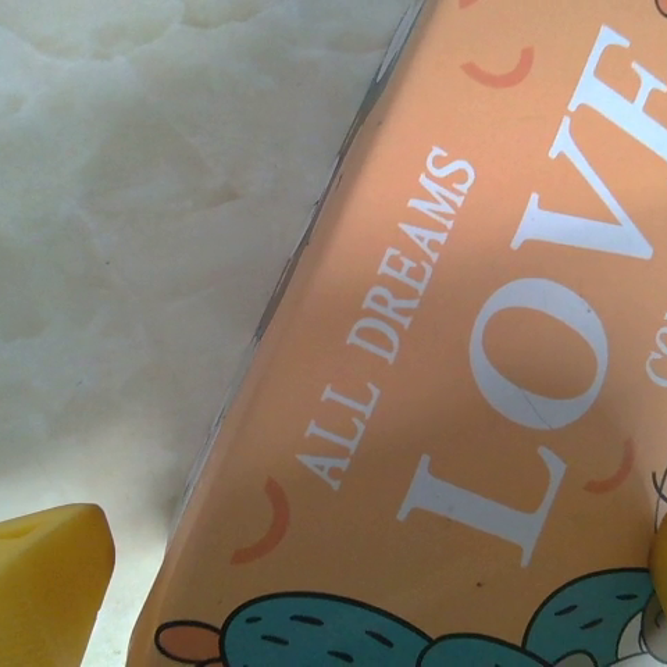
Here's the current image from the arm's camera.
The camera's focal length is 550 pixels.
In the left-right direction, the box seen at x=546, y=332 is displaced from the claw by 2.5 centimeters right.
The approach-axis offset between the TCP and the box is 0.8 centimeters.
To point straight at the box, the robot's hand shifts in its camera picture up.
